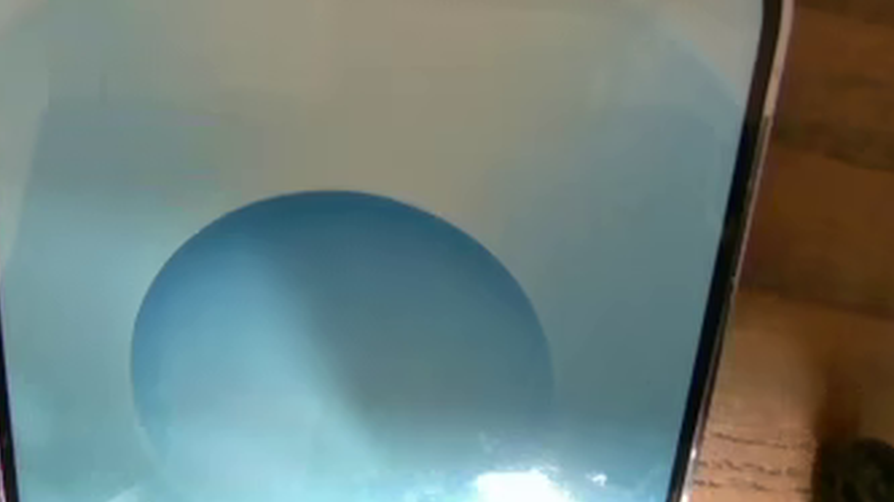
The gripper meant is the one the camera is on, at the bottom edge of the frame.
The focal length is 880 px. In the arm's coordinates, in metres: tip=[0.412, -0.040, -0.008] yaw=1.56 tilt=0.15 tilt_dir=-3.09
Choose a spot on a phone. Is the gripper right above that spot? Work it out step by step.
Phone: at (366, 108)
Spot straight below the gripper: (390, 490)
Error right in the image ≈ -0.002 m
Error up in the image ≈ 0.044 m
Image right, in the arm's axes = (cos(yaw), sin(yaw)) = (cos(1.56), sin(1.56)) = (0.011, 1.000)
Image up, in the arm's axes = (-sin(yaw), cos(yaw)) = (-1.000, 0.011)
Move = error right * image right + error up * image up = -0.002 * (0.011, 1.000) + 0.044 * (-1.000, 0.011) = (-0.044, -0.002) m
Target = tip + move = (0.412, -0.040) + (-0.044, -0.002) = (0.368, -0.042) m
Distance to move = sqrt((-0.044)^2 + (-0.002)^2) = 0.044 m
Lined up (within 0.02 m)? 0.044 >= 0.02, so no
